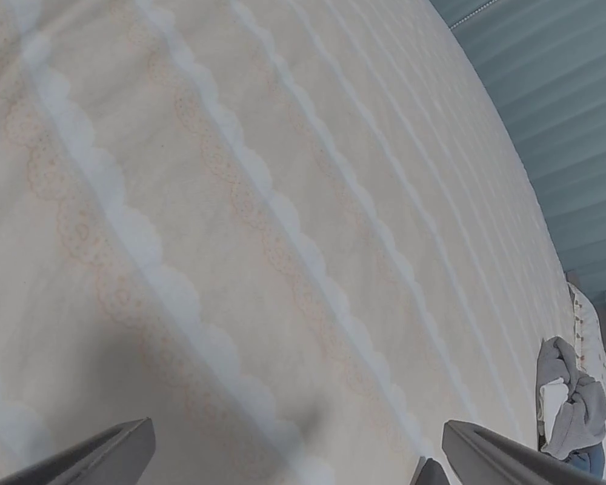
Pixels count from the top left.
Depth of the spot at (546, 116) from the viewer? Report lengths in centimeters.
113 cm
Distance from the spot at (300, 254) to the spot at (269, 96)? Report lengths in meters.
0.11 m
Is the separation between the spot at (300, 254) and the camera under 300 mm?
Yes
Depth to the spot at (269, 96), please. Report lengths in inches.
8 in
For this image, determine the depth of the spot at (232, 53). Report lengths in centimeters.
19 cm
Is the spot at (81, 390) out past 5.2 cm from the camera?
Yes
